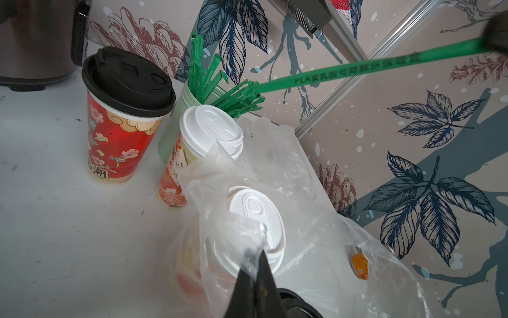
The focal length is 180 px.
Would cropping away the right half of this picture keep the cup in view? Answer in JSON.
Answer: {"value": "yes"}
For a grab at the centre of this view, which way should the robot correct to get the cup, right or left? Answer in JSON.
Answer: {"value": "left"}
